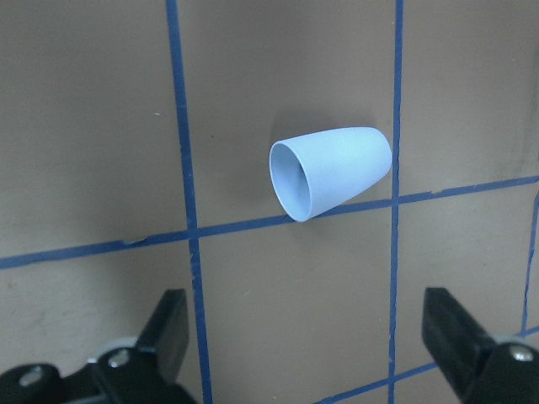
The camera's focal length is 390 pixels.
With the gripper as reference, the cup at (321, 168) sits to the right.
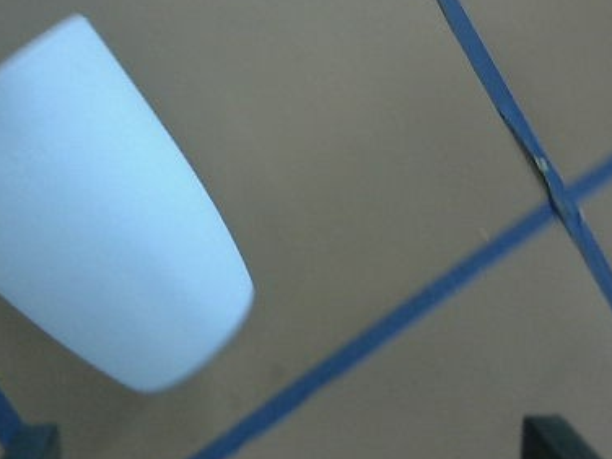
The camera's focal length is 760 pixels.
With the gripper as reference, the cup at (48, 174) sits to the left.
